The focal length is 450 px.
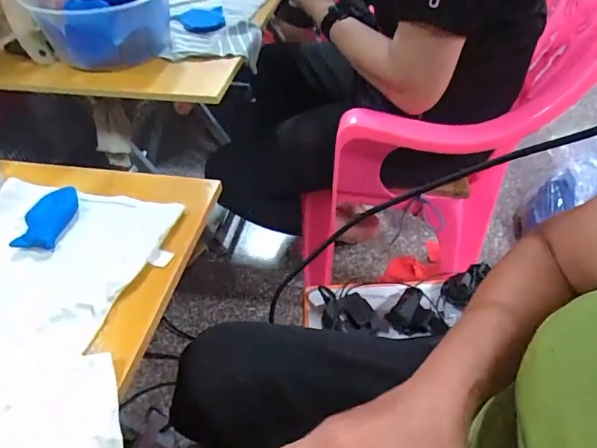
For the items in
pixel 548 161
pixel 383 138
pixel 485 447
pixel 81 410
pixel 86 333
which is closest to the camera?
pixel 485 447

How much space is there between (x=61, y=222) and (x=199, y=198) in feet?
0.54

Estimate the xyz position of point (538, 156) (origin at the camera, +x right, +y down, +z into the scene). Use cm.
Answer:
(72.8, -20.6, 132.7)

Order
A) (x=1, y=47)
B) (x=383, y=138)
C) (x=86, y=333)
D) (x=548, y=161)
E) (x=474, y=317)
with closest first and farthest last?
(x=474, y=317) → (x=86, y=333) → (x=383, y=138) → (x=1, y=47) → (x=548, y=161)

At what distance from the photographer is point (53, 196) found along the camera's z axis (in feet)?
1.81

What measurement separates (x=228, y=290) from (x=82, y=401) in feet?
2.24

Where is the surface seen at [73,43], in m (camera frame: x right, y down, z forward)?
(-0.353, -0.284, 0.715)

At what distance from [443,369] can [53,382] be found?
325 mm

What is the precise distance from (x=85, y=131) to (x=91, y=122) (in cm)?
2.7

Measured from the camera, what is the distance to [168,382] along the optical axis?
36.38 inches

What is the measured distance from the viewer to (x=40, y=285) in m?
0.48

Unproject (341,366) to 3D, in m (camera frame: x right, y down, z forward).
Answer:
(0.080, 0.259, 0.806)

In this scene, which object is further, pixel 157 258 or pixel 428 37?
pixel 428 37

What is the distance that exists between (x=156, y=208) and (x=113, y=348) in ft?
0.63

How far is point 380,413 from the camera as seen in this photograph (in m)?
0.25

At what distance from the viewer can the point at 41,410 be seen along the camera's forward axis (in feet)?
1.24

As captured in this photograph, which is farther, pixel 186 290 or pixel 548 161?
pixel 548 161

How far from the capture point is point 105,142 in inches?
35.65

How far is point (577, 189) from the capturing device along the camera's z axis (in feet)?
3.63

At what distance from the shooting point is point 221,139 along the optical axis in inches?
35.95

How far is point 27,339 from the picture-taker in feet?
1.39

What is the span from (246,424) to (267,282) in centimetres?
32.7

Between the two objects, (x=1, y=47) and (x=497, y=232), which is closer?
(x=1, y=47)
